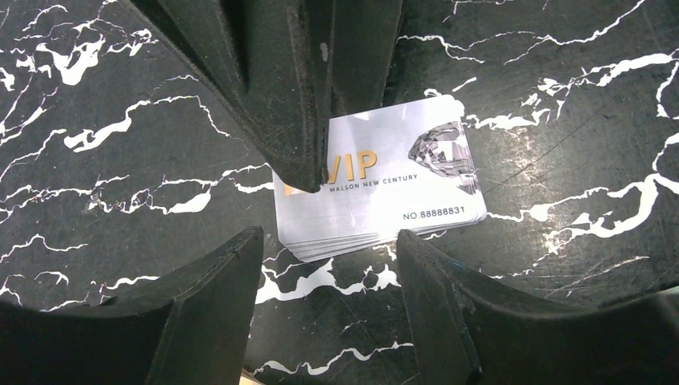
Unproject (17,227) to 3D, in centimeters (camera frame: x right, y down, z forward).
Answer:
(-20.4, 2.0, 22.1)

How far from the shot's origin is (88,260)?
0.663 ft

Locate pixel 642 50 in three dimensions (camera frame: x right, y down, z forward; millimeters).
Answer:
(124, -58, 137)

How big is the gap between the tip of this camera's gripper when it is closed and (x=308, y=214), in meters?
0.015

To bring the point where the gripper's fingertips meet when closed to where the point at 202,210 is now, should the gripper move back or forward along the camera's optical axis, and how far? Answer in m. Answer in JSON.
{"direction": "forward", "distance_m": 0.035}

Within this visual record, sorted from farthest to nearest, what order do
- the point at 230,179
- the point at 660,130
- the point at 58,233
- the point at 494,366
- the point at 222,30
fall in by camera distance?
the point at 58,233, the point at 230,179, the point at 660,130, the point at 222,30, the point at 494,366

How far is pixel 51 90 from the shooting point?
0.737 feet

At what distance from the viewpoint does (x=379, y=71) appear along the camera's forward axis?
149mm

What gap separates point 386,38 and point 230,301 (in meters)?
0.116

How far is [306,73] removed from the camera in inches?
3.31

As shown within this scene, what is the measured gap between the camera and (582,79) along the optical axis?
14.2cm

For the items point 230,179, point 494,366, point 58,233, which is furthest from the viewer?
point 58,233

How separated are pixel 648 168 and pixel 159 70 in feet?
0.797

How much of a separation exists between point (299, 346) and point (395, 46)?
5.60 inches

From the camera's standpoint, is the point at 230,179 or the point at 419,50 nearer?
the point at 419,50

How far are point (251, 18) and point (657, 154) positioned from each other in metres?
0.155

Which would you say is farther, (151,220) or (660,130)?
(151,220)

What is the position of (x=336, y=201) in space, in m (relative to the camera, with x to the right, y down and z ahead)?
(0.002, 0.003, 0.156)

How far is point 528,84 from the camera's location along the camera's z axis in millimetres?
147

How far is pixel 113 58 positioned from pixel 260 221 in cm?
14.6

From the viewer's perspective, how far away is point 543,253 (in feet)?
0.457

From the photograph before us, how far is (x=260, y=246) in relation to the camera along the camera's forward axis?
14.6 cm

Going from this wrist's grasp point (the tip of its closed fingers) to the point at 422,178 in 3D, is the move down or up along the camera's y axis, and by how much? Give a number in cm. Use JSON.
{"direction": "up", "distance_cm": 2.5}

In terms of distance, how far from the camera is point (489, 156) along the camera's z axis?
14.8 cm

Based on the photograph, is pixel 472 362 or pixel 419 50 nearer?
pixel 472 362

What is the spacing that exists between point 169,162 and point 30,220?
11.0 centimetres

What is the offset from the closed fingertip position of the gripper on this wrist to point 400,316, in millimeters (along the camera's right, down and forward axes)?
(32, 35, 2)
